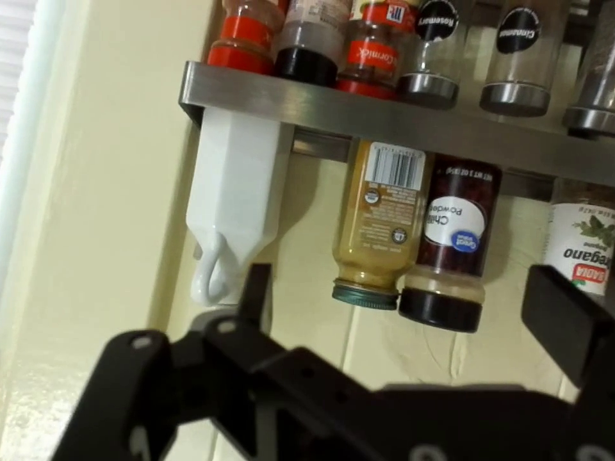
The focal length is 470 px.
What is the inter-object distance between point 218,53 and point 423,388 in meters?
0.276

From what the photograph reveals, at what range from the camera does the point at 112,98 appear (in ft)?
1.097

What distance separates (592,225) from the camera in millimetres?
317

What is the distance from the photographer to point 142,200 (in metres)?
0.333

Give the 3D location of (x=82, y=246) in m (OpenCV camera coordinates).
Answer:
(-0.158, 0.012, 0.331)

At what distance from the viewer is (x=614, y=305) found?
349mm

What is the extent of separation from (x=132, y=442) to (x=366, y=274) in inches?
8.60

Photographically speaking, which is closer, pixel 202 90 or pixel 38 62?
pixel 202 90

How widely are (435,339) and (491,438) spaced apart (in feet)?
0.937

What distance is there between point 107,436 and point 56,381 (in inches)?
11.56

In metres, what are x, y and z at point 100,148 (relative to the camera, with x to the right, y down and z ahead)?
(-0.147, -0.058, 0.333)

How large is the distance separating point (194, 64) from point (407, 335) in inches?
9.49

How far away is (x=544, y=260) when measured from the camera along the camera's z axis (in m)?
0.335

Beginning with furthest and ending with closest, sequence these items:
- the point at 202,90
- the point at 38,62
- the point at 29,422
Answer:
the point at 38,62, the point at 29,422, the point at 202,90

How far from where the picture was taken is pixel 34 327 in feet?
1.079

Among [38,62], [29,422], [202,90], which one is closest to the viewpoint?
[202,90]

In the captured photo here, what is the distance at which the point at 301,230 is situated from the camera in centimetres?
35.3

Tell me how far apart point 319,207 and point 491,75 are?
15.3cm

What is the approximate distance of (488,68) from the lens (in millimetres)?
363

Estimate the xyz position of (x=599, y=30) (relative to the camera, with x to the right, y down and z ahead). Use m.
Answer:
(0.212, -0.145, 0.342)

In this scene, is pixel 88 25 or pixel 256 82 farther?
pixel 88 25

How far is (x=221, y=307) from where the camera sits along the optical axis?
312 millimetres

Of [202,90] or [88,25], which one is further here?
[88,25]
